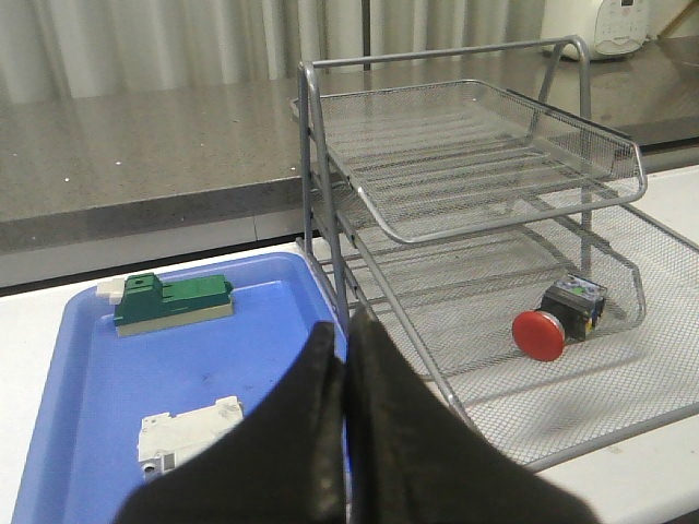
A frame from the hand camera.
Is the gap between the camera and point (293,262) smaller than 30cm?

No

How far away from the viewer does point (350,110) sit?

Roughly 70.0cm

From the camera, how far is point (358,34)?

Roughly 130.7cm

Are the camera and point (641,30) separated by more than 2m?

No

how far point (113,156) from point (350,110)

Roughly 36.9cm

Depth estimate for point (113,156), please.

Roughly 80.1cm

